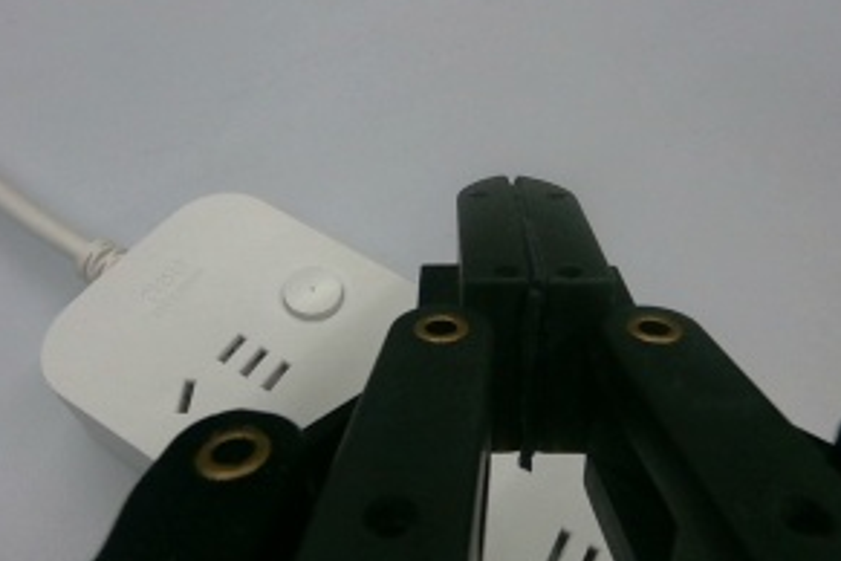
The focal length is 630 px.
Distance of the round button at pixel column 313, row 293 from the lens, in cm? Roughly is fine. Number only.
15
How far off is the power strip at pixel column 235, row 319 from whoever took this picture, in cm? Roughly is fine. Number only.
15
